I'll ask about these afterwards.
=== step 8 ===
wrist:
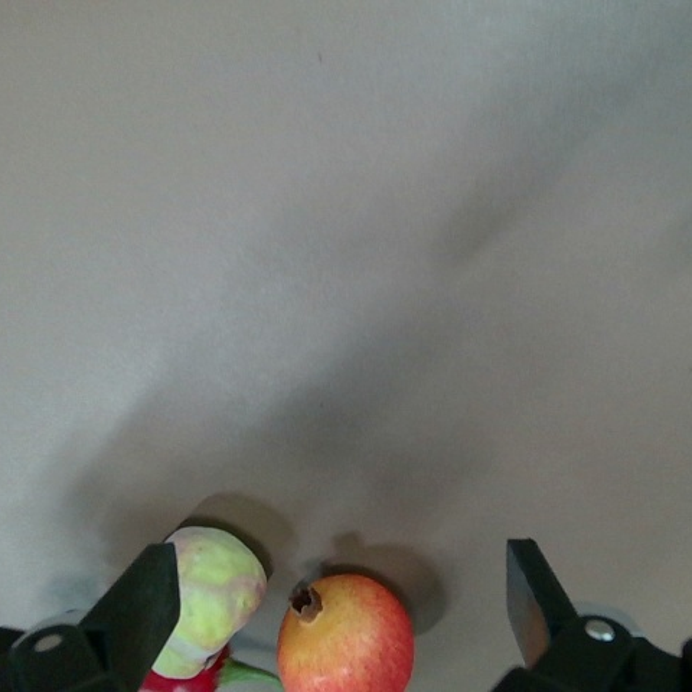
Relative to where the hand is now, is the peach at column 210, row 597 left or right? left
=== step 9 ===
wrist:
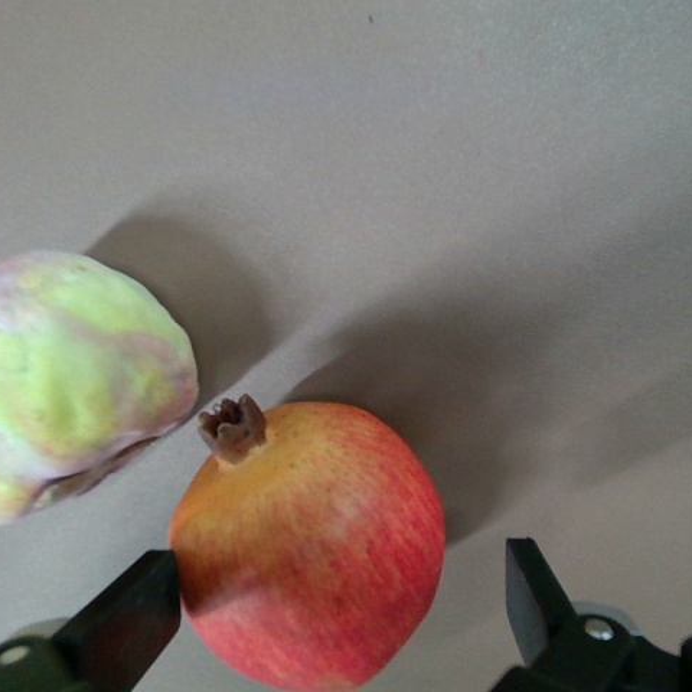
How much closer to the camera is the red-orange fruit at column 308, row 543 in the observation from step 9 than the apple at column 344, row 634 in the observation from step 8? 6.1 inches
